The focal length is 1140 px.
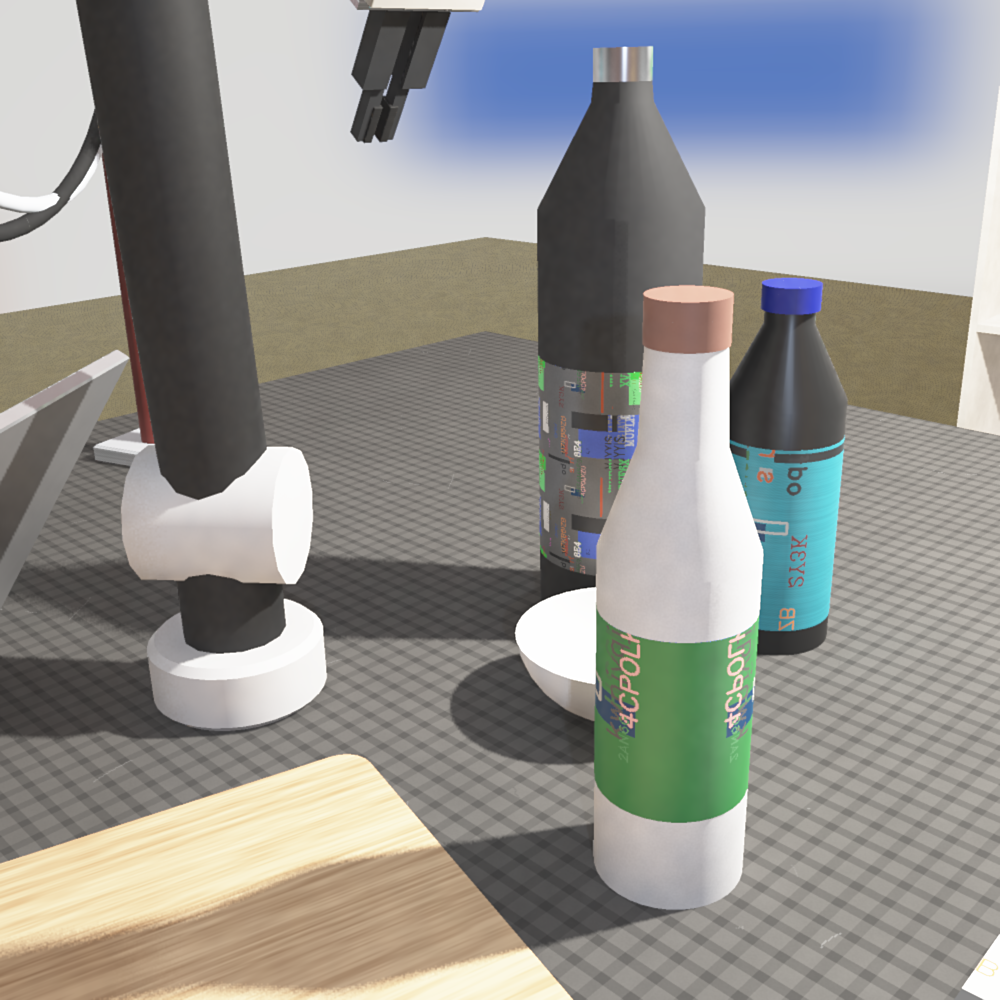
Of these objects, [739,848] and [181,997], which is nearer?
[181,997]

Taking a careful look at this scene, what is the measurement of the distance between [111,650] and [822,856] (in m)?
0.399

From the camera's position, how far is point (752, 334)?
13.160 feet

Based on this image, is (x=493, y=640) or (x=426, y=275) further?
(x=426, y=275)

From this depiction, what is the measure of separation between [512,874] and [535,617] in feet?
0.534

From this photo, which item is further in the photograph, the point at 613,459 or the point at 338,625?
the point at 338,625

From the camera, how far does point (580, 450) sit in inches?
23.96

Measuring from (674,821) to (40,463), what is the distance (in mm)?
349

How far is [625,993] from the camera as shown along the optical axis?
400 mm

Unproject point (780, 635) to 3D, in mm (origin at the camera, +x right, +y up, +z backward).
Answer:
(152, -73, -619)

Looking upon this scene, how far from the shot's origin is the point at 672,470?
390 mm

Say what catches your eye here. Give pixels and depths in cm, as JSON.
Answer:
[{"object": "bottle", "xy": [790, 463], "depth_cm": 58.4}]

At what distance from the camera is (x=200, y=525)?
21.02 inches

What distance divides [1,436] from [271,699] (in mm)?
177

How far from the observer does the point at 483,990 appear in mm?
402

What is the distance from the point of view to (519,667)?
0.617 m

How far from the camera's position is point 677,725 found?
409 mm

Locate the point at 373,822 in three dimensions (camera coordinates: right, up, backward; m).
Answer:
(-0.054, -0.139, -0.492)
